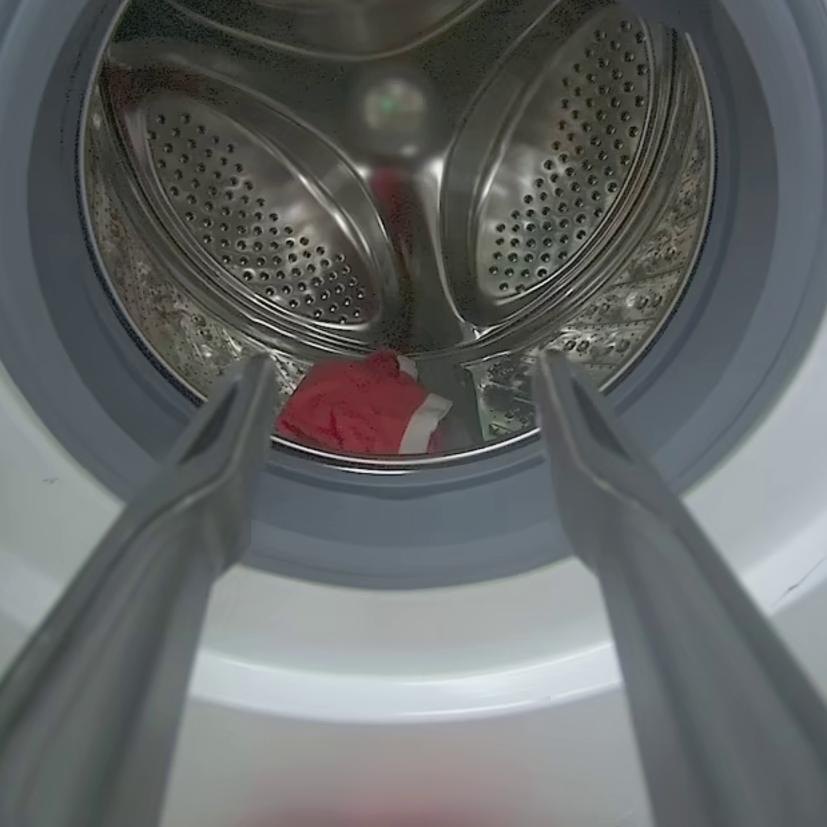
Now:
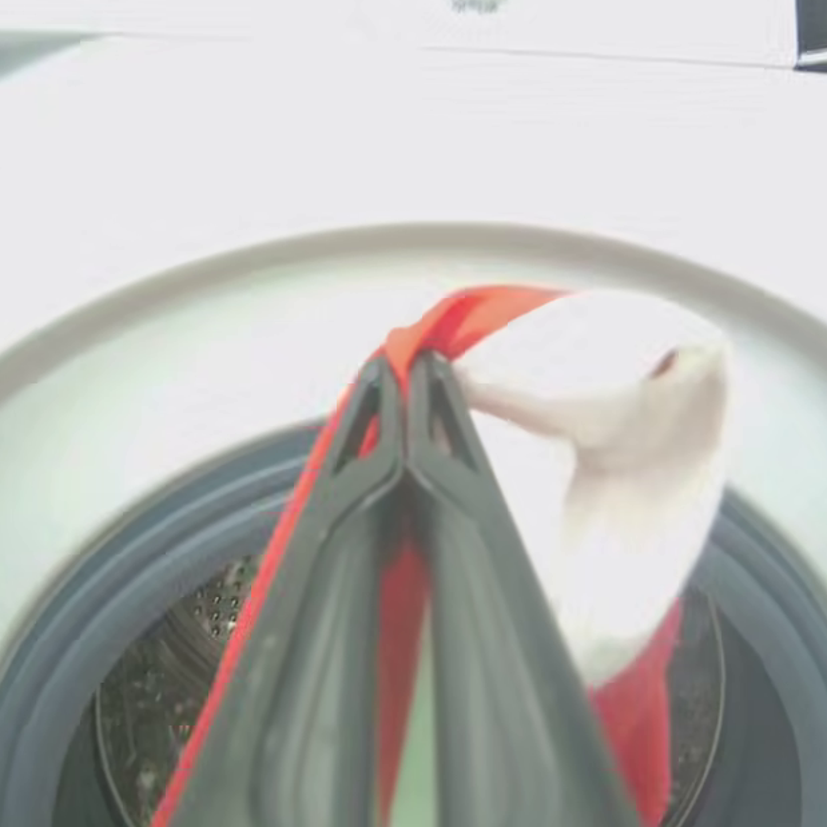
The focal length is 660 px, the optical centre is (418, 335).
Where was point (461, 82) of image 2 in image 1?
out of view
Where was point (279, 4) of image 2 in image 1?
out of view
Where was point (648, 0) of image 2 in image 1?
out of view
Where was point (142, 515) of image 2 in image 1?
out of view
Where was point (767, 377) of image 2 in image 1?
out of view
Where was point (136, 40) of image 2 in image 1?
out of view
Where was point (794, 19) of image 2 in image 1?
out of view
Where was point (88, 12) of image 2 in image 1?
out of view
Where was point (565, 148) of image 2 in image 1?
out of view
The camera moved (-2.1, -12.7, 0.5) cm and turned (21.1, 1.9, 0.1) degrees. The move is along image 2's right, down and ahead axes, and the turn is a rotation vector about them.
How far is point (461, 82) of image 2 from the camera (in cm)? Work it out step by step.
Match in image 1: out of view, so can't triangulate
Depth by eye ~ 19.5 cm
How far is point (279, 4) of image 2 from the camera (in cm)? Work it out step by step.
Match in image 1: out of view, so can't triangulate
Depth by eye ~ 19.1 cm
